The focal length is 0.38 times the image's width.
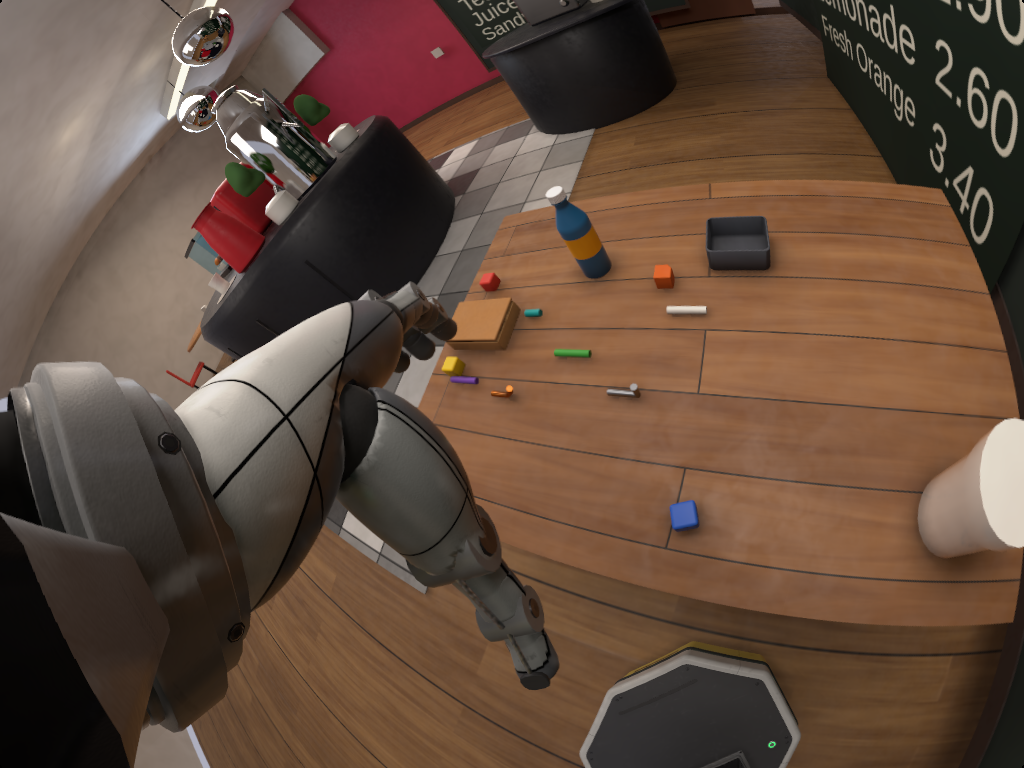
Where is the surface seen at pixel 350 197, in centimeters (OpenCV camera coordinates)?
(-100.0, -115.5, 204.7)

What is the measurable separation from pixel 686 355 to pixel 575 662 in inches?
42.89

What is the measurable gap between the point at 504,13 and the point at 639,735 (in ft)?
20.626

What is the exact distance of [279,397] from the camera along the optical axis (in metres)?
0.063

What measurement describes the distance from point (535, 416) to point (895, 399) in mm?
513

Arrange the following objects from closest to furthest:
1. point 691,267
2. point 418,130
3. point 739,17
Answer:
1. point 691,267
2. point 739,17
3. point 418,130

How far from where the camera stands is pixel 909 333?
0.311 m

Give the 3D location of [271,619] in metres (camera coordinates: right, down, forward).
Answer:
(-1.597, 1.564, 1.867)

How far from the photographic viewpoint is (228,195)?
6.359 ft

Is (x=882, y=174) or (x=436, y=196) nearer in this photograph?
(x=882, y=174)

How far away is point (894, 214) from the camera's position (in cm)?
36.6

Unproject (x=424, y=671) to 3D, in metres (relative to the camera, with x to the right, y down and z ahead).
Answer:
(-0.360, 1.183, 1.247)

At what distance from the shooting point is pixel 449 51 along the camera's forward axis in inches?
171.98

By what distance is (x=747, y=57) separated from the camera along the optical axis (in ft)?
6.719

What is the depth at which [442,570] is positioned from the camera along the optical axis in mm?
97

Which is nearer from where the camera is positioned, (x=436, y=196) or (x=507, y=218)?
(x=507, y=218)

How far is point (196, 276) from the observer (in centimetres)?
517.8

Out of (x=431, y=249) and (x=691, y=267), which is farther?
(x=431, y=249)

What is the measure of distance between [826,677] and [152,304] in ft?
27.854

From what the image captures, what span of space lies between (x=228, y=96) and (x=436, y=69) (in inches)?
187.67

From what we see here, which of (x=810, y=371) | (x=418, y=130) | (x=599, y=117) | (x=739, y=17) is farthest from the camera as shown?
(x=418, y=130)

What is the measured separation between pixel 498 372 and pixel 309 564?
6.655 feet

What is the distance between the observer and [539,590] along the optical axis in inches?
47.76
